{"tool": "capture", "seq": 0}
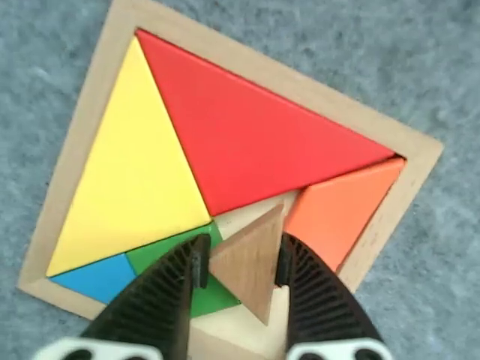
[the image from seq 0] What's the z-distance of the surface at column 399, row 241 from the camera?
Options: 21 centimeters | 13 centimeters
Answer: 13 centimeters
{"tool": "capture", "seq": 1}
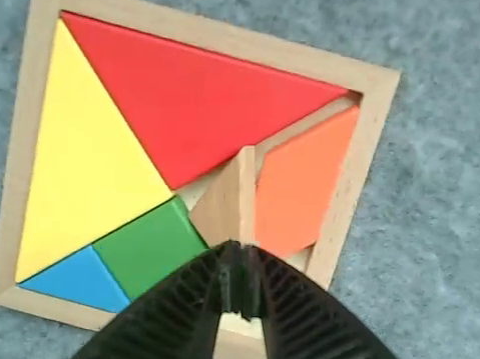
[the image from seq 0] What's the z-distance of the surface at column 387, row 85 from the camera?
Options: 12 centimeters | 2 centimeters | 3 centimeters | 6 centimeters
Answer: 12 centimeters
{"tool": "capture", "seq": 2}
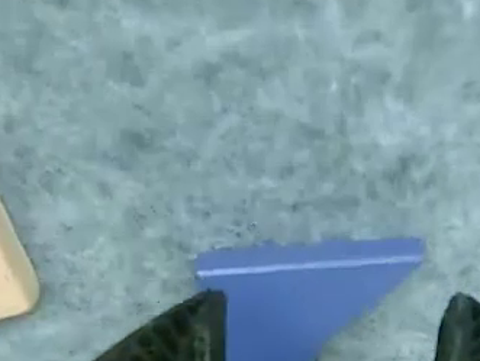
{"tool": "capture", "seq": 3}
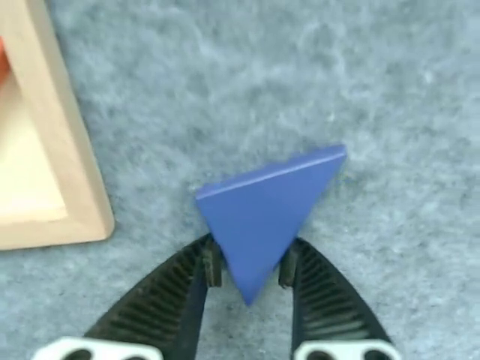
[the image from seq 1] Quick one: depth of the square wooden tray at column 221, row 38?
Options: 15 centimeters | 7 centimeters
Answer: 15 centimeters
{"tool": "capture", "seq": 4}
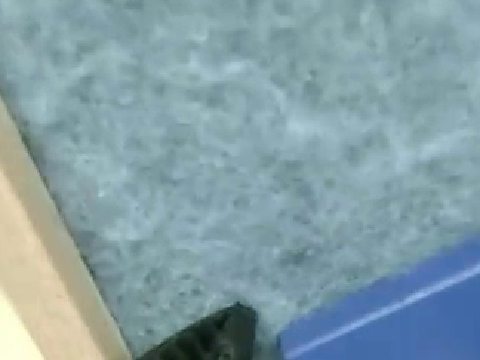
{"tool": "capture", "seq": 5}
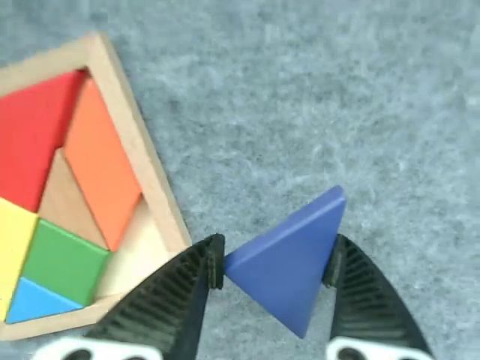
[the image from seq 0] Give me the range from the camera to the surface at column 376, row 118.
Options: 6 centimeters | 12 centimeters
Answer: 12 centimeters
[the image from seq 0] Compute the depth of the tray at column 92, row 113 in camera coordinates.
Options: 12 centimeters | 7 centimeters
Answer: 12 centimeters
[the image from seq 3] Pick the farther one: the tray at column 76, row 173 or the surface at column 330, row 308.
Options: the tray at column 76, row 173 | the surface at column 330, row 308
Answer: the tray at column 76, row 173
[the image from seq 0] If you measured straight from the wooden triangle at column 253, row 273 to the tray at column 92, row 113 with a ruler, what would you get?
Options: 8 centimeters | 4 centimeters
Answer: 8 centimeters
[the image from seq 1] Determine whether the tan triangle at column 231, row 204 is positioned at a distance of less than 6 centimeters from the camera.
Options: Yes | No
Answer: No
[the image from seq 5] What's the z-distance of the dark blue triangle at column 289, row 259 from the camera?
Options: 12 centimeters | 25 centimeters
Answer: 12 centimeters
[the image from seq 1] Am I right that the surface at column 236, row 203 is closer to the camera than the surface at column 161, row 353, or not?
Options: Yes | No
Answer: No
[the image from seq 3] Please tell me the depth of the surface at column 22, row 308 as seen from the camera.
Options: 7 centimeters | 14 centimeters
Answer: 14 centimeters
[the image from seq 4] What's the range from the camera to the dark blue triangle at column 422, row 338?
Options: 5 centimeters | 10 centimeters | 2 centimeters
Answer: 10 centimeters
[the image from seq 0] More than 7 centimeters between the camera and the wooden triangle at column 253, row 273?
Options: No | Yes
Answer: Yes
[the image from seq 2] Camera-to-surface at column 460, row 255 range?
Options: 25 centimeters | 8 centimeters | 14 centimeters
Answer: 14 centimeters
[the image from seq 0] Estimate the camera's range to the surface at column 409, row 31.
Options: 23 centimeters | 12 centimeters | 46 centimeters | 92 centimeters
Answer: 12 centimeters
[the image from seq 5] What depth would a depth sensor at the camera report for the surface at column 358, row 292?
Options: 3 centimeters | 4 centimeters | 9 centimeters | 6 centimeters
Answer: 9 centimeters
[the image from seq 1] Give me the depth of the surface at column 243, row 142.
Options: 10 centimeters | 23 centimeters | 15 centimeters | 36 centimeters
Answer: 15 centimeters
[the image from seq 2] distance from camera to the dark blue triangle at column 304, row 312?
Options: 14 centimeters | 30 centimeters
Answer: 14 centimeters
